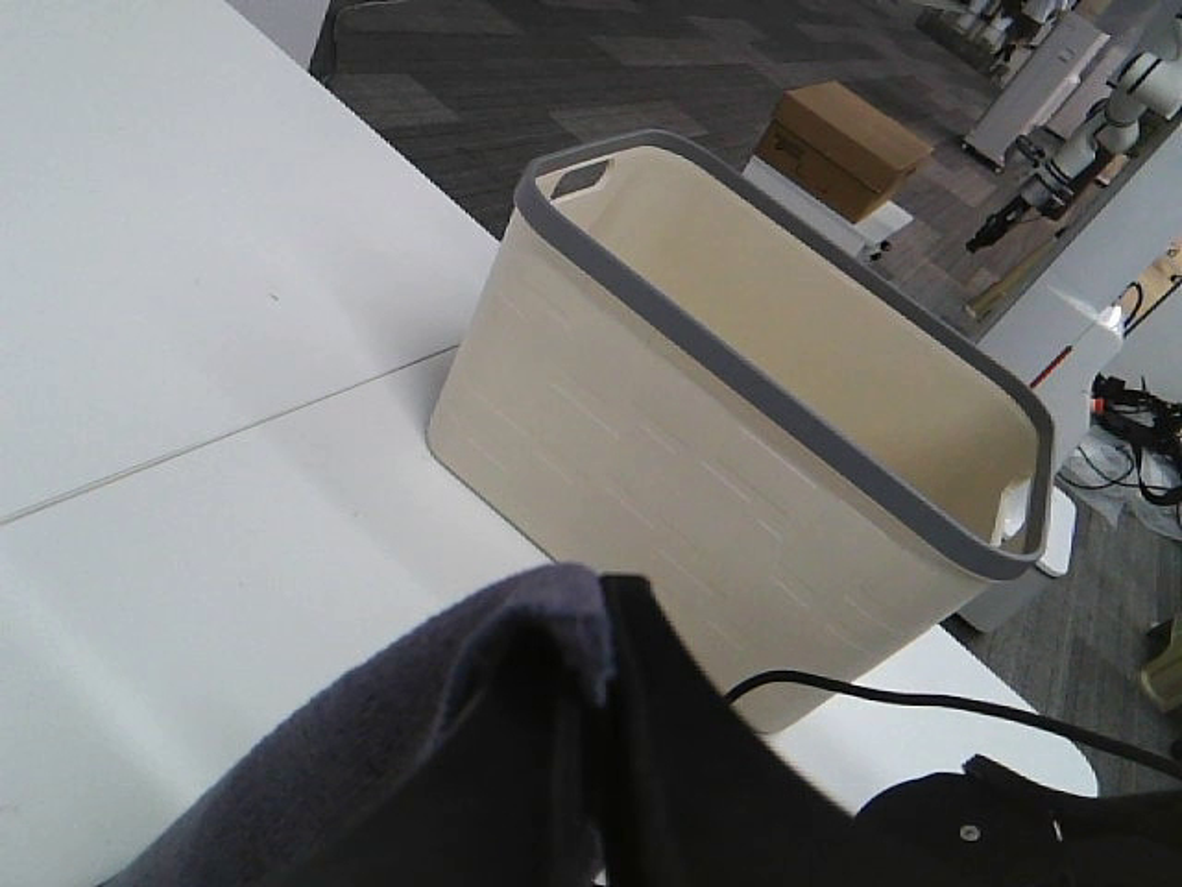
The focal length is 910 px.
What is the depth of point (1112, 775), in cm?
203.5
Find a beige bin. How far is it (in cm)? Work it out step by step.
Location: (695, 401)
Edge pixels: (501, 251), (961, 605)
Size in pixels = sqrt((961 - 501)^2 + (605 - 251)^2) = 580 px
Actual size: about 31.4 cm
Distance from the camera = focal length * actual size / size in pixels = 910 * 31.4 / 580 = 49.3 cm
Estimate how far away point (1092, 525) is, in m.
2.912
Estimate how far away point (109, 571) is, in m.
0.458
